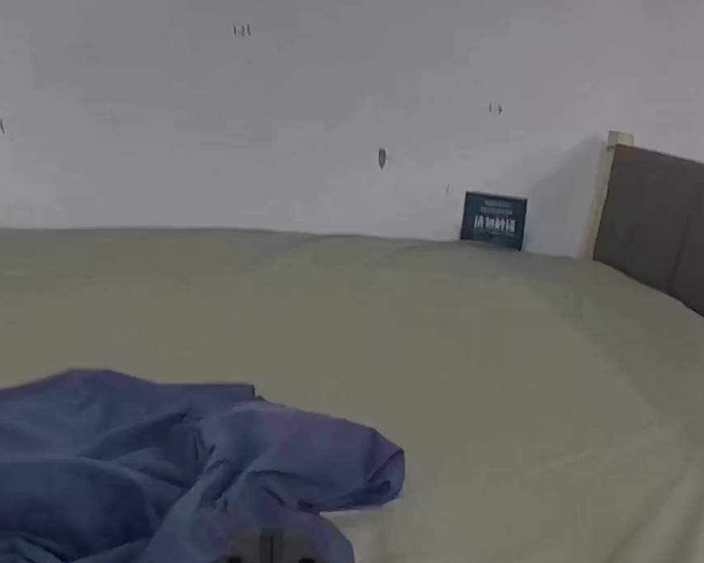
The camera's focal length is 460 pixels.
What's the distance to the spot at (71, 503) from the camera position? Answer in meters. Along the camera's viewing axis, the spot at (71, 503) is 0.232m out.
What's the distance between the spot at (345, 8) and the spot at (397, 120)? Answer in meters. The distance from the spot at (345, 8) to the spot at (397, 120) is 0.287m.
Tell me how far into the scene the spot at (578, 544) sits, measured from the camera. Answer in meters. The depth at the spot at (578, 544) is 0.291m.
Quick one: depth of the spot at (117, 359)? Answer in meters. The z-distance from the camera to the spot at (117, 359) is 0.445m.
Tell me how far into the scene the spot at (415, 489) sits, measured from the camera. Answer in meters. From the viewpoint of this photo, the spot at (415, 489) is 0.333m away.
